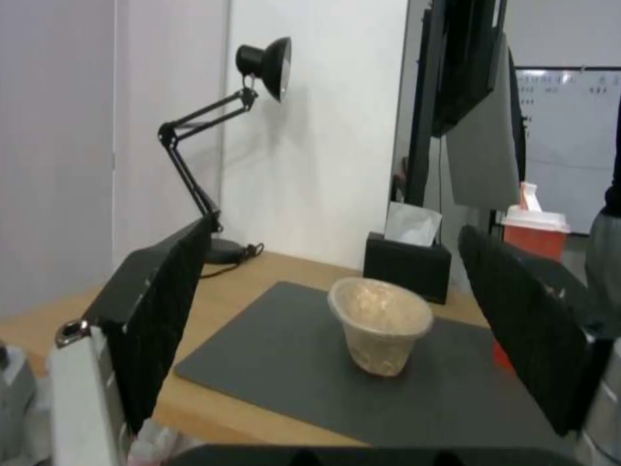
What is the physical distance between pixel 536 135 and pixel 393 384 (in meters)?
2.763

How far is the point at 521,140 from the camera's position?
1.819m

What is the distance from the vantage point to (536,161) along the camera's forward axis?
2538 mm

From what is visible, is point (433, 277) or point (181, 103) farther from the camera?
point (181, 103)

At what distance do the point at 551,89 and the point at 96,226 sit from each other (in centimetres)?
305.5

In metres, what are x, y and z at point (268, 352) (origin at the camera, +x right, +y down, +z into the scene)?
(-0.063, 0.133, 0.477)

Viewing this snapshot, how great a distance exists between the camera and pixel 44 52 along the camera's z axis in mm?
866

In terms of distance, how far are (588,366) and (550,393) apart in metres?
0.013

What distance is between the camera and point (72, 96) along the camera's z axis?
0.956 metres

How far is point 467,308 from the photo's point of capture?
0.757 m

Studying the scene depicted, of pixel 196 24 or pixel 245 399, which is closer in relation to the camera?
pixel 245 399

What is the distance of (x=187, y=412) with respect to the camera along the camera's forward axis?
36.2cm

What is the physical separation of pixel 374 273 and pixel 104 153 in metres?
0.961

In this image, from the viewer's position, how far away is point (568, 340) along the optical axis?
3.17 inches

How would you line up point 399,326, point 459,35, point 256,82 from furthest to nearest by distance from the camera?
point 256,82
point 459,35
point 399,326

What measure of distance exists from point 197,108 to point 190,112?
0.029 meters

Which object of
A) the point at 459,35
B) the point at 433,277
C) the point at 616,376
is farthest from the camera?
the point at 459,35

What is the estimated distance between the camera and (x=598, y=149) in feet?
7.946

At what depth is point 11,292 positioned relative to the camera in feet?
2.684

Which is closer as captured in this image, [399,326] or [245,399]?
[245,399]

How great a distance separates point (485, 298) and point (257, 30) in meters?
1.042

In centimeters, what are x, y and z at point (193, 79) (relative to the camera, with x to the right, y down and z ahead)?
(-38.3, -37.8, 105.3)

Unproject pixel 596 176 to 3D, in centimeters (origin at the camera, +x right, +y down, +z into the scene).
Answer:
(217.5, -32.2, 243.8)
